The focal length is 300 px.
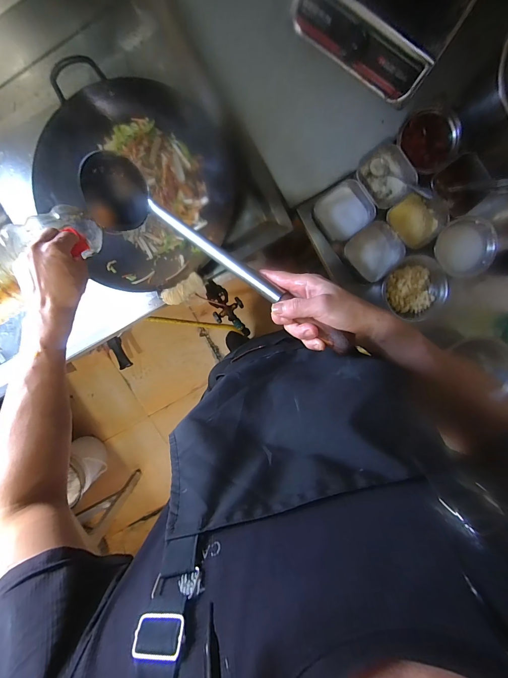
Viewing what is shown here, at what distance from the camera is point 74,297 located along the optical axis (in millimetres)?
423

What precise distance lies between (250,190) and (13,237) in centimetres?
46.6

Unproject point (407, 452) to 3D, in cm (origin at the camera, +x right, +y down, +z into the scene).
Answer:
(12.8, 9.5, 24.7)

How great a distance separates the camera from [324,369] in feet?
1.250

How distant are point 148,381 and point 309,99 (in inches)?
57.37

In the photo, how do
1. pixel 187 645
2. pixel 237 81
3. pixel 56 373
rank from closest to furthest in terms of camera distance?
pixel 187 645, pixel 56 373, pixel 237 81

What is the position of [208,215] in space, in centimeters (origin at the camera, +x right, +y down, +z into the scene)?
(-10.4, -28.4, 68.2)

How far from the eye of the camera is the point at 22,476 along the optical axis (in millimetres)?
334

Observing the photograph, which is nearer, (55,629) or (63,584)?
(55,629)

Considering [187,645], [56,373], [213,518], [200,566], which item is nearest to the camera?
[187,645]

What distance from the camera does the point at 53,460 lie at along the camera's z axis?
1.226 feet

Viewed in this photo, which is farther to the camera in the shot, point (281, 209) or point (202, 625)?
point (281, 209)

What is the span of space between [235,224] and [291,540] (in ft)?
2.100

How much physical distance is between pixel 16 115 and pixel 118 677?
1.006m

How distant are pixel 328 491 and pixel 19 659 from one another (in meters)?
0.247

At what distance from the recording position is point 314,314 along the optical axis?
1.147 ft

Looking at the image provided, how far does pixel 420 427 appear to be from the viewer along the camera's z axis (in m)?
0.262

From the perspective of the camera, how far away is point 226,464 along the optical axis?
294 millimetres

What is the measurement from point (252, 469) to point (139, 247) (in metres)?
0.590

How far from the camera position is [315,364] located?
15.79 inches

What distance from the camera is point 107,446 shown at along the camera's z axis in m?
1.771

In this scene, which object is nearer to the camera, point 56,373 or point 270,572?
point 270,572

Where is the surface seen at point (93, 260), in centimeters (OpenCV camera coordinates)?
(-34.8, -17.1, 64.3)
